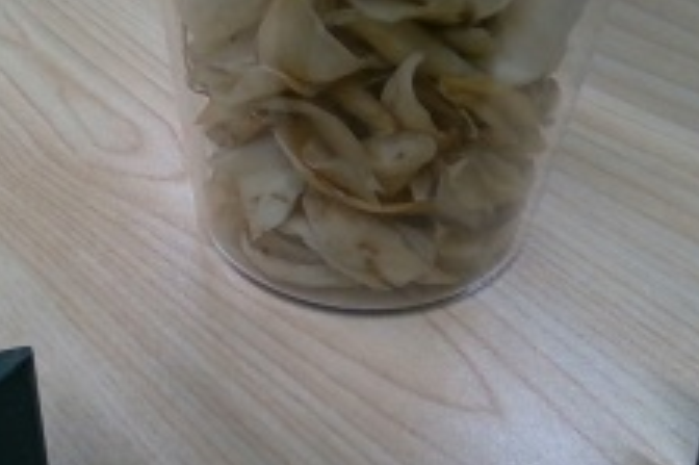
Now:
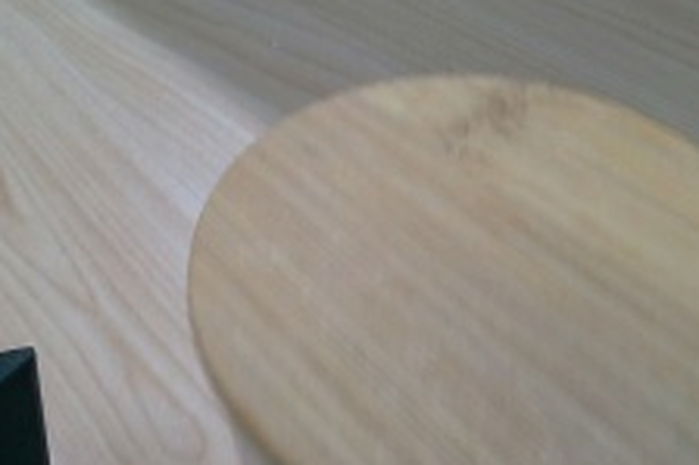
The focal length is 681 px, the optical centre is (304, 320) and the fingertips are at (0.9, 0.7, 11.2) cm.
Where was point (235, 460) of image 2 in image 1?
[174, 149]
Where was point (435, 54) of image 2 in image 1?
out of view
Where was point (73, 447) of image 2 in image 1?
out of view
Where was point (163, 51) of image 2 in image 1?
out of view
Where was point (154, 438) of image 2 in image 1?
[86, 136]
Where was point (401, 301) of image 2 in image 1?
out of view
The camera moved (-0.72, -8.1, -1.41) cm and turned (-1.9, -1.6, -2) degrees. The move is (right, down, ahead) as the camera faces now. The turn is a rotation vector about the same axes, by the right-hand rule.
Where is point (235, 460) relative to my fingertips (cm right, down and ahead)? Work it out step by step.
In image 1: (174, 149)
Lens distortion: small
Corrected for the turn = (174, 149) rotated by (1.9, 1.6, 2) degrees = (199, 122)
Disparity in y = 122 − 460 = -338 px
Pixels from centre = 122 − 320 = -198 px
Depth = (focal length × move down − pixels from centre × move ahead) / disparity = (681 × (-8.1) − (-198) × (-1.41)) / (-338) = (-5516.1 − 279.18) / (-338) = -5795.28 / (-338) = 17.1 cm
Right of the camera = (x − centre x) × depth / focal length = (235 − 304) × 17.1 / 681 = -1.7 cm
Down from the camera = (y − centre y) × depth / focal length = (460 − 320) × 17.1 / 681 = 3.5 cm
Offset = (right, down, depth) − fingertips = (-1.7, 3.5, 17.1) − (0.9, 0.7, 11.2) = (-2.6, 2.8, 5.9) cm
Would closing now pinch that exact spot? no
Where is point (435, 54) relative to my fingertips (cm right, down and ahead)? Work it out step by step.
In image 1: out of view, so can't triangulate
Estimated depth ≈ 27.3 cm
Right of the camera = (x − centre x) × depth / focal length = (435 − 304) × 27.3 / 681 = 5.3 cm
Down from the camera = (y − centre y) × depth / focal length = (54 − 320) × 27.3 / 681 = -10.7 cm
Offset = (right, down, depth) − fingertips = (5.3, -10.7, 27.3) − (0.9, 0.7, 11.2) = (4.4, -11.4, 16.1) cm
Would closing now pinch that exact spot? no
